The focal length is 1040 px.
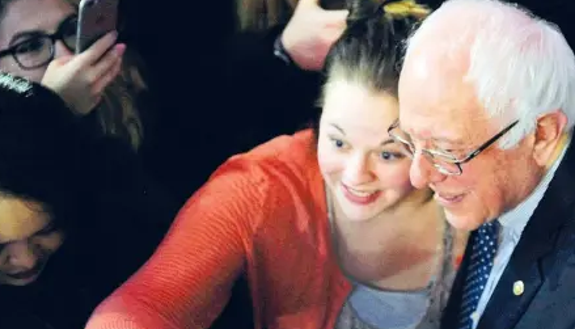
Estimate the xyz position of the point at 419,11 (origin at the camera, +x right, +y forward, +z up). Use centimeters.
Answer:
(27, 212, 31)

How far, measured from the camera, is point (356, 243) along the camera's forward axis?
2.21m

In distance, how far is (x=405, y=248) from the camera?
7.29 feet

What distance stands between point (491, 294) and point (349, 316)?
31 centimetres

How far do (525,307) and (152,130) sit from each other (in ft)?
2.78

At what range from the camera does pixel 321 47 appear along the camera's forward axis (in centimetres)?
217

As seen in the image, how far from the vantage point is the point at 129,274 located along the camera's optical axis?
2204 mm

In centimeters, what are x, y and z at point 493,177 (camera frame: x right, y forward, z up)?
(40, 203, -3)

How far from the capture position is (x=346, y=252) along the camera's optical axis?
222 cm

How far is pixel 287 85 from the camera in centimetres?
217

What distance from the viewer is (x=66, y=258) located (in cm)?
220

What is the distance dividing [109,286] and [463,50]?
2.91 ft

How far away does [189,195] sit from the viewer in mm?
2208

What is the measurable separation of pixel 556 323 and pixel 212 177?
0.76 metres

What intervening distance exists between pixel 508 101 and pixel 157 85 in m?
0.73

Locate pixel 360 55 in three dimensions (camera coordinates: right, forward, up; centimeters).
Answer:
(15, 213, 22)

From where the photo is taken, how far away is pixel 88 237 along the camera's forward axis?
2.20m

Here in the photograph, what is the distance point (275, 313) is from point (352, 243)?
0.74 feet
